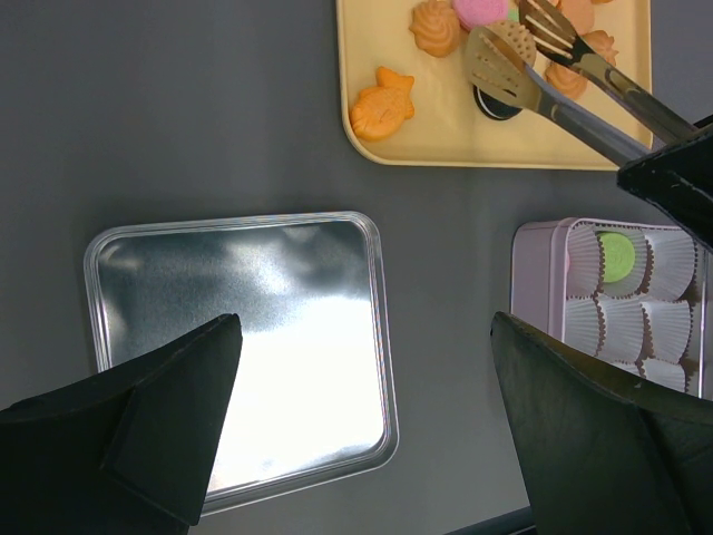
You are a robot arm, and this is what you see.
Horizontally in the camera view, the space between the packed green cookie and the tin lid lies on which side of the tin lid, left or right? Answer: right
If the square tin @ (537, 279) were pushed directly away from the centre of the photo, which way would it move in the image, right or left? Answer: right
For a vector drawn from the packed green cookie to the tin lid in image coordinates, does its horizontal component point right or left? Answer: left
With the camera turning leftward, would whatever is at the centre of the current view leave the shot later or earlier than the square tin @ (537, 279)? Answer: later
